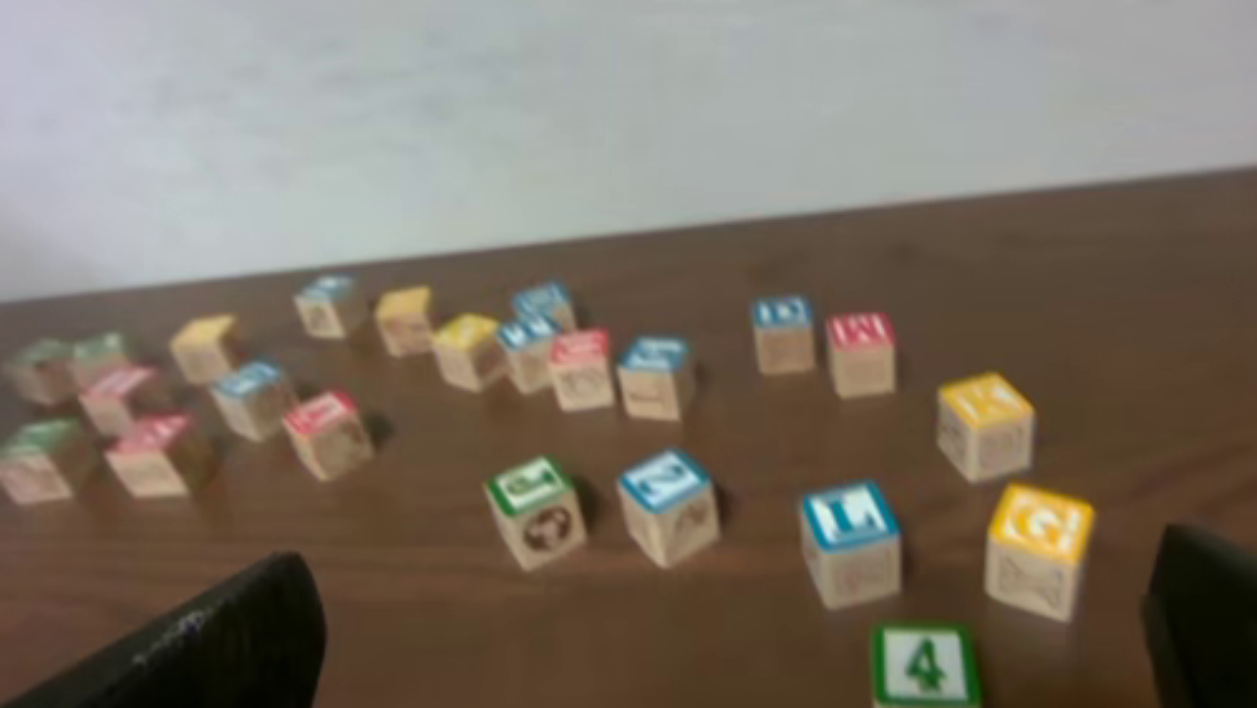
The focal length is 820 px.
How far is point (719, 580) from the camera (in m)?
0.33
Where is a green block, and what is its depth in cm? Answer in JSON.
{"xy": [920, 653], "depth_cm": 25.0}
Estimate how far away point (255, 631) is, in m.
0.08
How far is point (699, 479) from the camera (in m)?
0.33
